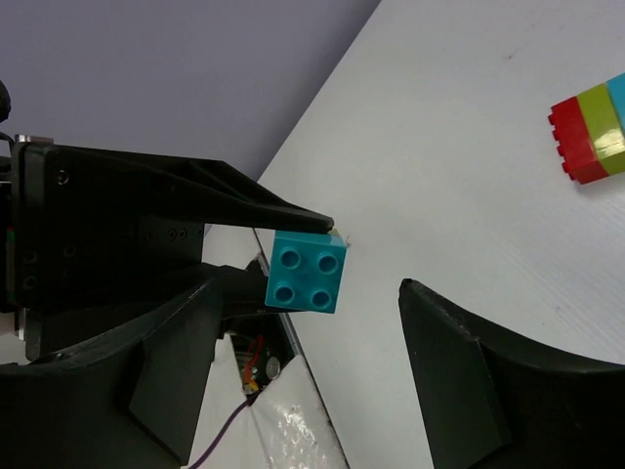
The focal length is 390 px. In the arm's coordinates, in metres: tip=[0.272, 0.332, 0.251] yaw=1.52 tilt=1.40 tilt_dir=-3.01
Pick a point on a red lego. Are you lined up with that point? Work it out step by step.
Red lego: pixel (582, 165)
Going straight down, the gripper lands at: (540, 356)
Gap right in the picture ~ 0.073 m
Gap up in the picture ~ 0.129 m
Picture right, in the arm's axes = (cos(yaw), sin(yaw)) = (cos(1.52), sin(1.52)) = (0.051, 0.999)
Picture up, in the arm's axes = (-sin(yaw), cos(yaw)) = (-0.999, 0.051)
Move = gap right * picture right + gap up * picture up = 0.073 * (0.051, 0.999) + 0.129 * (-0.999, 0.051) = (-0.125, 0.080) m
Goal = tip + move = (0.272, 0.332) + (-0.125, 0.080) = (0.147, 0.412) m
Length of the move = sqrt((-0.125)**2 + 0.080**2) = 0.148 m
Lined up (within 0.02 m)? 0.148 >= 0.02, so no
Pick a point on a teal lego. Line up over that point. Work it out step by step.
Teal lego: pixel (307, 259)
Going straight down, the gripper lands at: (540, 356)
Gap right in the picture ~ -0.008 m
Gap up in the picture ~ 0.016 m
Picture right, in the arm's axes = (cos(yaw), sin(yaw)) = (cos(1.52), sin(1.52)) = (0.051, 0.999)
Picture up, in the arm's axes = (-sin(yaw), cos(yaw)) = (-0.999, 0.051)
Move = gap right * picture right + gap up * picture up = -0.008 * (0.051, 0.999) + 0.016 * (-0.999, 0.051) = (-0.016, -0.007) m
Goal = tip + move = (0.272, 0.332) + (-0.016, -0.007) = (0.256, 0.325) m
Length of the move = sqrt((-0.016)**2 + (-0.007)**2) = 0.017 m
Already lined up (within 0.02 m)? 0.017 < 0.02, so yes
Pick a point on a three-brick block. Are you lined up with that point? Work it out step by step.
Three-brick block: pixel (589, 121)
Going straight down, the gripper lands at: (540, 356)
Gap right in the picture ~ 0.087 m
Gap up in the picture ~ 0.162 m
Picture right, in the arm's axes = (cos(yaw), sin(yaw)) = (cos(1.52), sin(1.52)) = (0.051, 0.999)
Picture up, in the arm's axes = (-sin(yaw), cos(yaw)) = (-0.999, 0.051)
Move = gap right * picture right + gap up * picture up = 0.087 * (0.051, 0.999) + 0.162 * (-0.999, 0.051) = (-0.157, 0.095) m
Goal = tip + move = (0.272, 0.332) + (-0.157, 0.095) = (0.115, 0.427) m
Length of the move = sqrt((-0.157)**2 + 0.095**2) = 0.184 m
Lined up (within 0.02 m)? 0.184 >= 0.02, so no
